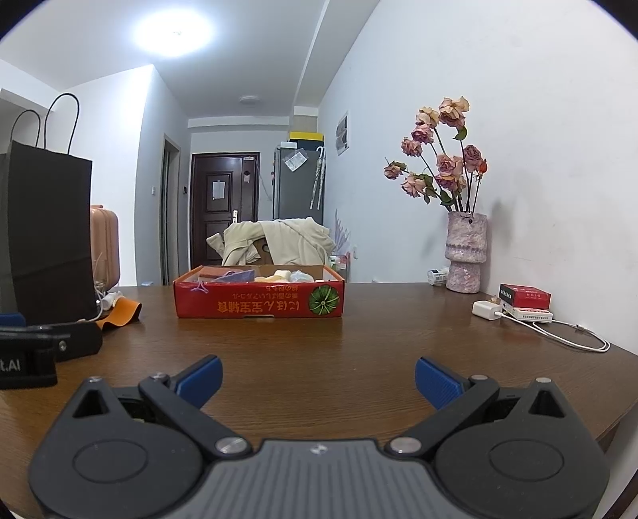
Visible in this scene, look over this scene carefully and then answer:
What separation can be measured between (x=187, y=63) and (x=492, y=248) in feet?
10.825

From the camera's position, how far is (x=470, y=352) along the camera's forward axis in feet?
1.312

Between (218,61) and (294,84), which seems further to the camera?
(294,84)

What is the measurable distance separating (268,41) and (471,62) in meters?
2.238

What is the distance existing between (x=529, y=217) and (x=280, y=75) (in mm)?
3253

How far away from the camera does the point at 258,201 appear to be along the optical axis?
15.184ft

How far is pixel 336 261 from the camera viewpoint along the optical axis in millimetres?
2264

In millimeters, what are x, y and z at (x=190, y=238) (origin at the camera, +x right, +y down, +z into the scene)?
(-2144, -819, 4523)

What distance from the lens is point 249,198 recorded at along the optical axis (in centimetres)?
459.8

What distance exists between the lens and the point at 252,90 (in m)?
3.112

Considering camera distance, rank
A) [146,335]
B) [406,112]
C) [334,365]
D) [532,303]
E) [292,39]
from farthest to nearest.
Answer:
[292,39] > [406,112] > [532,303] > [146,335] > [334,365]

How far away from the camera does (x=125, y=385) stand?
27.7cm

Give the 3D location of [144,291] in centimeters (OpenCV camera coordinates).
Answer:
(-48.1, 0.8, 71.3)

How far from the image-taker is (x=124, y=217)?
2.374 metres

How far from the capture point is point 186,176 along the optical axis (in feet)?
13.563

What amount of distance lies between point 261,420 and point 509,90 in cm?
97.1

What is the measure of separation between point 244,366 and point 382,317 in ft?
0.999

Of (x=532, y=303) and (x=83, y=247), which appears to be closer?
(x=83, y=247)

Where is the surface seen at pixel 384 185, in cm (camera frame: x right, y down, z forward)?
(35.9, -57.7, 157.5)

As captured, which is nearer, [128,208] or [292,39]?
[292,39]

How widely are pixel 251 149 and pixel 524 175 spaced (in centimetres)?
460.7

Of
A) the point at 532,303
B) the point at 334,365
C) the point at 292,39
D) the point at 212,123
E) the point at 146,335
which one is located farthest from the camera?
the point at 212,123

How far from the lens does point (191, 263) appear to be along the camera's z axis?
181.11 inches
